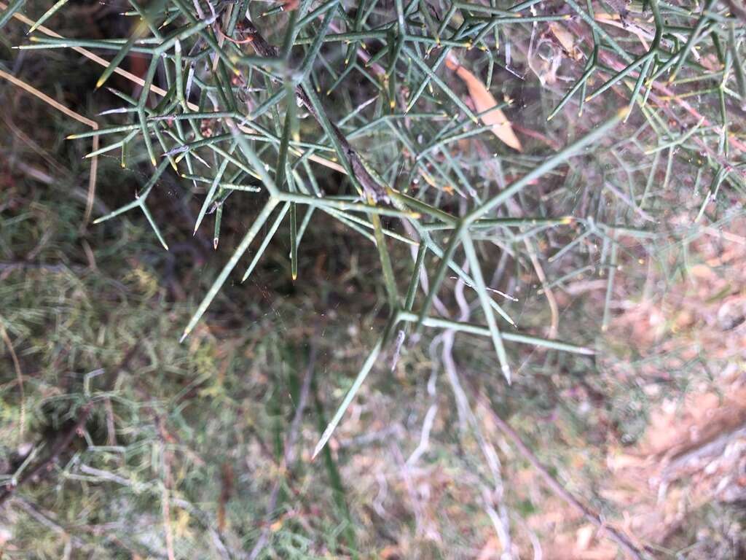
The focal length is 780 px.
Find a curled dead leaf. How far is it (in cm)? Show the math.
Position in the image: (486, 104)
Endpoints: (449, 55), (519, 151)
Apparent size = sqrt((519 - 449)^2 + (151 - 55)^2) = 119 px
True size: about 5.9 cm
Depth = focal length * true size / apparent size = 780 * 5.9 / 119 = 38.7 cm
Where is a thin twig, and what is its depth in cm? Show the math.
Position in the image: (310, 107)
Endpoints: (246, 20), (386, 201)
Apparent size = sqrt((386 - 246)^2 + (201 - 20)^2) = 229 px
True size: about 7.5 cm
Depth = focal length * true size / apparent size = 780 * 7.5 / 229 = 25.5 cm
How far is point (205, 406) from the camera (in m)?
0.47
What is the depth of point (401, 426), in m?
0.52
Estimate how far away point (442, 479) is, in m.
0.56
